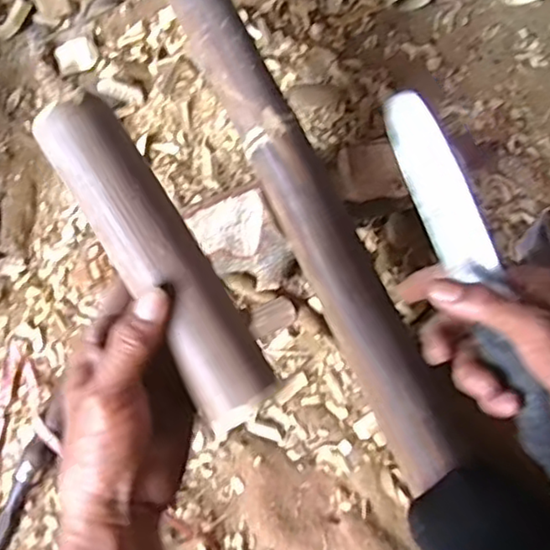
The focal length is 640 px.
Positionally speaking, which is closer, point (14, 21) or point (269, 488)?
point (269, 488)

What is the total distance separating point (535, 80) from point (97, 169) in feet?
1.734

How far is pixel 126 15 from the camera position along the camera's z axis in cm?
66.0

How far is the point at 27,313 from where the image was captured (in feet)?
1.998

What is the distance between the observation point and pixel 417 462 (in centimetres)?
54.9

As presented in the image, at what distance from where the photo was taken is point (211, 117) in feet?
2.198

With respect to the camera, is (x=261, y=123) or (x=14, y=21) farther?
(x=14, y=21)

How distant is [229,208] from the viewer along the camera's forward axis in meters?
0.588

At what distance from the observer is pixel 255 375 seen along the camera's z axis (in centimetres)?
39.0

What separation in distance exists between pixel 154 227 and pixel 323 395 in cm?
29.5

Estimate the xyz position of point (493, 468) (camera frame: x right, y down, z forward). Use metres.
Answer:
(0.164, 0.142, 0.534)

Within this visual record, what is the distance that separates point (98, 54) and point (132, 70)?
0.042 m

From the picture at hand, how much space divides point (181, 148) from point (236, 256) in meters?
0.148

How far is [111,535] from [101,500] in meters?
0.018

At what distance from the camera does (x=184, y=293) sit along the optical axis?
38.1 centimetres

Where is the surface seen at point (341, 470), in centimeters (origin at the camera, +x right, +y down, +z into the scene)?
(5.6, 16.5, 60.4)

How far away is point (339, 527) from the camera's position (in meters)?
0.593

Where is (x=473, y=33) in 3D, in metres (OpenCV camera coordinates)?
(0.224, -0.274, 0.709)

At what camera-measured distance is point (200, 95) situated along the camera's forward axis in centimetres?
67.4

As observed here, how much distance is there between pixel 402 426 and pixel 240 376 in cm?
21.2
